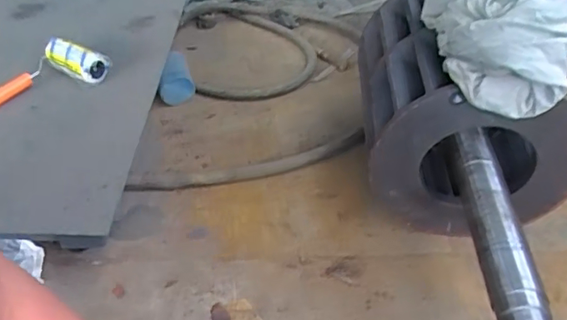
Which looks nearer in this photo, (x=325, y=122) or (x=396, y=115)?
(x=396, y=115)

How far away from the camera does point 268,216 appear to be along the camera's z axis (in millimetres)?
911

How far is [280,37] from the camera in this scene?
1.746 m

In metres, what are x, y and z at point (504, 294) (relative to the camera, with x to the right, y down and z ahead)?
(0.236, 0.144, 0.584)

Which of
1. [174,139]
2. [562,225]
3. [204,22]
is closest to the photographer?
[562,225]

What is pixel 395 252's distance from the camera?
84.6 cm

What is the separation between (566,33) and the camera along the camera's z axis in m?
0.653

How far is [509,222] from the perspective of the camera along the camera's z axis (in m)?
0.653

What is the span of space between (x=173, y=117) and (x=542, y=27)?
0.829 metres

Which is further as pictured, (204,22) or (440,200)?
(204,22)

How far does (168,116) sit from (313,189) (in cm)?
46.6

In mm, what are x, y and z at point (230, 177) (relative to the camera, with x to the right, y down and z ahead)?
(-103, 33, 984)

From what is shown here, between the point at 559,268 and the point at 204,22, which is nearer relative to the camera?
the point at 559,268

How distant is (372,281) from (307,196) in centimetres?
21.2

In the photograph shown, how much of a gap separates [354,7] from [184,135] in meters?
0.984

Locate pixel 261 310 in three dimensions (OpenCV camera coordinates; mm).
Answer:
(-34, 220, 762)

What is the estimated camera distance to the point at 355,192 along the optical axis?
3.120ft

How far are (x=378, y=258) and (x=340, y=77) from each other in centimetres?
64.0

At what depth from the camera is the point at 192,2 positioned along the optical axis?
2474mm

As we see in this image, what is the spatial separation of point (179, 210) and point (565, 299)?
622mm

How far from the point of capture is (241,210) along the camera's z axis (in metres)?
0.936

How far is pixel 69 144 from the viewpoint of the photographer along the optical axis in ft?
3.063

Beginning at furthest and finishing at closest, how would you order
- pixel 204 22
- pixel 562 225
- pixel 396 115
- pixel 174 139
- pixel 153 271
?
pixel 204 22
pixel 174 139
pixel 562 225
pixel 153 271
pixel 396 115
